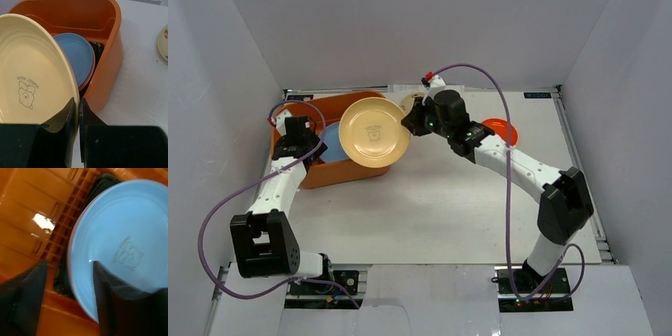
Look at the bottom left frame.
> Would moving the gripper 100 millimetres in its pointing direction leave it still before the blue plate near (139, 244)? True or false?
False
> I need to center on the blue plate near (139, 244). Shift left or right? Use a full sentence.
The blue plate near (139, 244) is positioned to the gripper's right.
